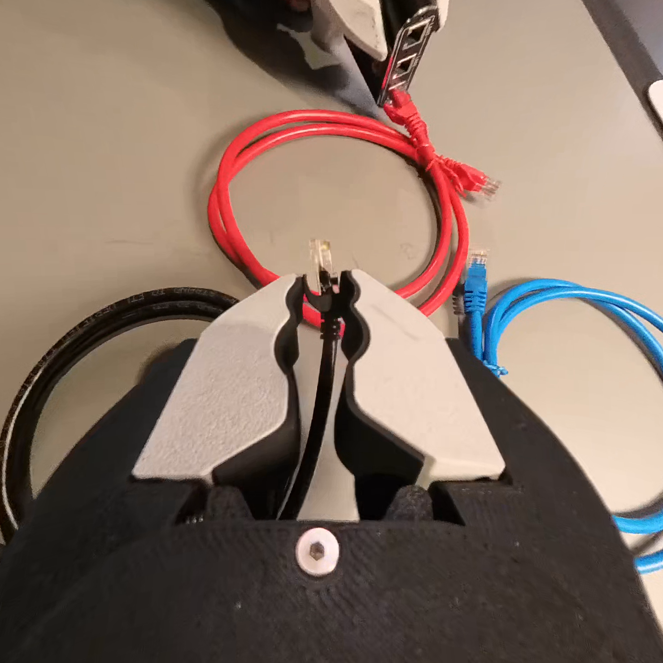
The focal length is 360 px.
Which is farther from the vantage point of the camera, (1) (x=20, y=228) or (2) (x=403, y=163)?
(2) (x=403, y=163)

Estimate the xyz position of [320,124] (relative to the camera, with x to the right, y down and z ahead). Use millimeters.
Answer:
(-7, -132, 215)

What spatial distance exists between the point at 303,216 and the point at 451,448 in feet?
0.534

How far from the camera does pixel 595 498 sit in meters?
0.064

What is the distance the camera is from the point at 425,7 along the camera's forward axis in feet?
0.497

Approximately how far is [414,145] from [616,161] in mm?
174

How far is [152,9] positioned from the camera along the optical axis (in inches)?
8.79

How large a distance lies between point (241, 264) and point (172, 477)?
0.435 ft

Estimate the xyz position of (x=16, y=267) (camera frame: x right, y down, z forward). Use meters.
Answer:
(-0.145, -0.031, 0.162)

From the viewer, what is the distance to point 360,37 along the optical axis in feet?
0.548

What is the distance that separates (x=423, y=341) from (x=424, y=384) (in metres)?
0.016

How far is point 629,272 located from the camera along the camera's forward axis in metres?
0.239

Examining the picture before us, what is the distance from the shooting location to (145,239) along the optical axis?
0.583ft

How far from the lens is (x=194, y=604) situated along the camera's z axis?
0.157 ft

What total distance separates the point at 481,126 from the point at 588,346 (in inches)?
6.59

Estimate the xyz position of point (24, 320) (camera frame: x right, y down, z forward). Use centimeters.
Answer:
(-13.5, -0.7, 15.6)

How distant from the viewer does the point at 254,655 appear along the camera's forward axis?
4.4cm

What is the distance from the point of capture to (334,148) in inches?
8.65

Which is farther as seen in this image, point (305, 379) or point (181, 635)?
point (305, 379)

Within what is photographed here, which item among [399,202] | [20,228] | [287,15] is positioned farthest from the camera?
[287,15]

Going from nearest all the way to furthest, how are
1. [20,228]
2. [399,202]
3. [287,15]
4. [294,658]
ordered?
[294,658], [20,228], [399,202], [287,15]

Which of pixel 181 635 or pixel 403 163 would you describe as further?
pixel 403 163
